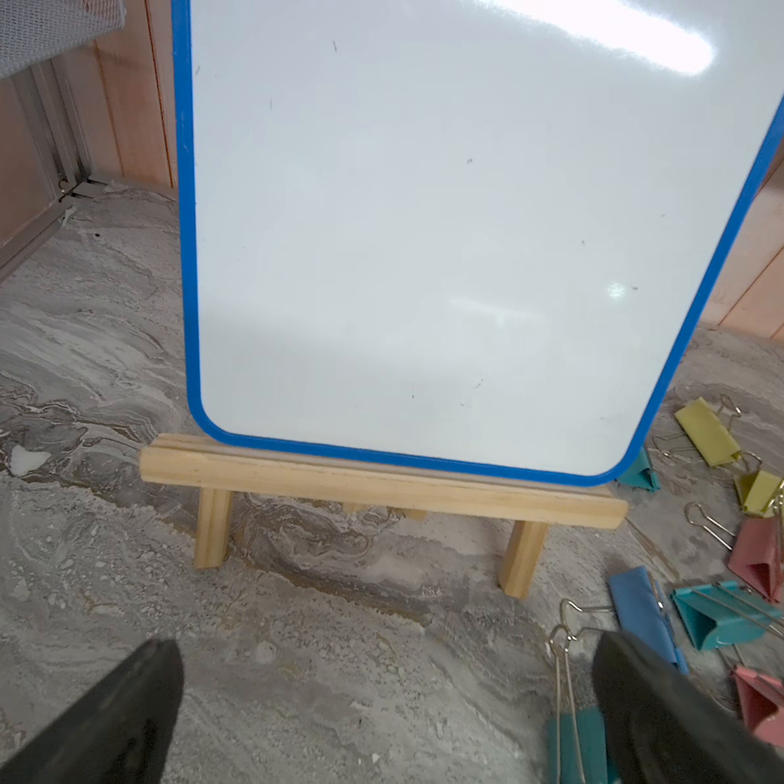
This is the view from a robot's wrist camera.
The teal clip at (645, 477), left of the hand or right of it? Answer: right
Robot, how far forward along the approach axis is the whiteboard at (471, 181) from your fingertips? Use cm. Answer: 11.3 centimetres
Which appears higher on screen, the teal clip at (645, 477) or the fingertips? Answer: the teal clip at (645, 477)
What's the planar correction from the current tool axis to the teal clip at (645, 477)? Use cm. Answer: 19.5 centimetres to the right / 11.1 centimetres down
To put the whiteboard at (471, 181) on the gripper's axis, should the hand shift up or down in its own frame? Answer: up
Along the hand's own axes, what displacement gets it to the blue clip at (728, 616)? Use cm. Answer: 20.6 centimetres to the right / 14.1 centimetres down / 12.0 centimetres forward
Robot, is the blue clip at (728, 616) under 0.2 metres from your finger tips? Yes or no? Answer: no
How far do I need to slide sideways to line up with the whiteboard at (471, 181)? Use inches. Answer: 1.2 inches to the right
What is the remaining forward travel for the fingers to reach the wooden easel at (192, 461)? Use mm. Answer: 91 millimetres
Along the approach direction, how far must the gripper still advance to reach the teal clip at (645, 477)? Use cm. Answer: 21.0 centimetres
